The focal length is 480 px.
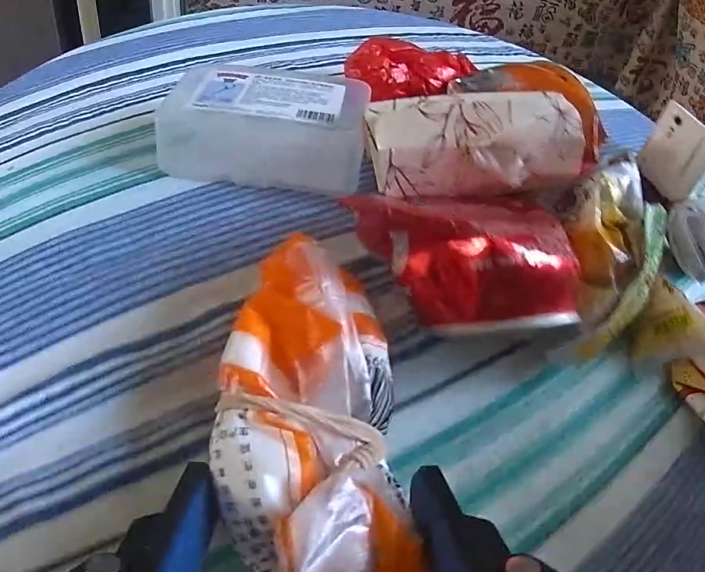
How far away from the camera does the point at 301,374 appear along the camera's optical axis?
0.115 m

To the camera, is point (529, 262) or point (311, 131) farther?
point (311, 131)

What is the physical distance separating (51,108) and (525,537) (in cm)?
31.8

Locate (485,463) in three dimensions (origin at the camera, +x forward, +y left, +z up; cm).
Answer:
(14.3, -4.4, -5.6)

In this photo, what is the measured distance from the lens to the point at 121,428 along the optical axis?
0.128 metres

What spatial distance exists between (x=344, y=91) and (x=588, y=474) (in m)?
0.189

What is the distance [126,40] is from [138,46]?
0.022 metres

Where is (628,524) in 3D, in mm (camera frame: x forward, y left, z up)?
(136, -102, -81)

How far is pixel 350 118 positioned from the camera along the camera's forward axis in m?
0.195

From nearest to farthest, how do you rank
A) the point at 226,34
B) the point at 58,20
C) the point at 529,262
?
1. the point at 529,262
2. the point at 226,34
3. the point at 58,20

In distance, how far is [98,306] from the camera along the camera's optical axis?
153 millimetres

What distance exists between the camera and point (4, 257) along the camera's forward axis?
6.31 inches

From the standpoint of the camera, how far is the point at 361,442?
10.7cm

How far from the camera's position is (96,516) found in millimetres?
110

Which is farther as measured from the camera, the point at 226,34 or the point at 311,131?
the point at 226,34

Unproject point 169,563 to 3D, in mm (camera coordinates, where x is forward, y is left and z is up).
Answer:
(71, 33, -49)

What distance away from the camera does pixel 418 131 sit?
169 mm

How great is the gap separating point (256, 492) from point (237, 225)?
11.8cm

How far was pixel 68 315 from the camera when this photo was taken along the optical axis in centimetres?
14.9

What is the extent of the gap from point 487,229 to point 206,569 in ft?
0.393

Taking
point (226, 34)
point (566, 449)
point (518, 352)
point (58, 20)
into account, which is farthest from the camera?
point (58, 20)

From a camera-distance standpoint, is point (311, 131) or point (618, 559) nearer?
point (618, 559)

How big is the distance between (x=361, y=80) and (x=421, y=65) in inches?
1.74
